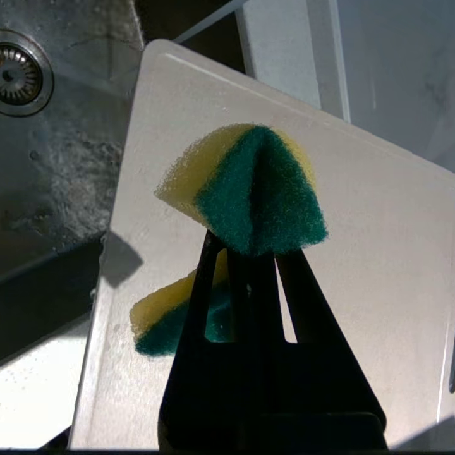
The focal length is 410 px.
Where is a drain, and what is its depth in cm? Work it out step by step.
Pixel: (9, 65)
Edges: (10, 31), (10, 115)
Size in pixels = 115 - 31 = 84 px
Physical size ≈ 11.5 cm
Distance from the camera = focal length * physical size / size in pixels = 410 * 11.5 / 84 = 56.1 cm
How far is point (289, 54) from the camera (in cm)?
63.4
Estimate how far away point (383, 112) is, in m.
0.649
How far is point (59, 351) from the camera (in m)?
0.422
